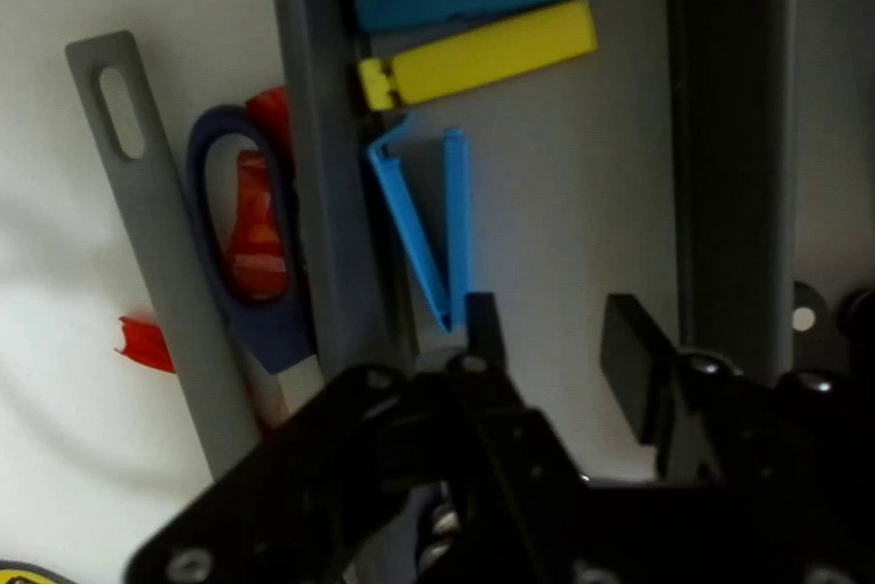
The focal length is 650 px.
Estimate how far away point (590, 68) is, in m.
0.183
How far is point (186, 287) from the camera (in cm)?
19.4
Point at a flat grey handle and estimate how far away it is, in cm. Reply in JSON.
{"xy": [170, 255], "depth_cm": 19.1}
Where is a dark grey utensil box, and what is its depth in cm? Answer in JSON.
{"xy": [328, 211], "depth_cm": 15.1}
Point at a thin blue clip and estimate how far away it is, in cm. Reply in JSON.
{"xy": [457, 211], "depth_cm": 17.7}
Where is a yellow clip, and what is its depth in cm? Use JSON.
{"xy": [493, 53], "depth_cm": 17.2}
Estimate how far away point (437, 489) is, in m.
0.219
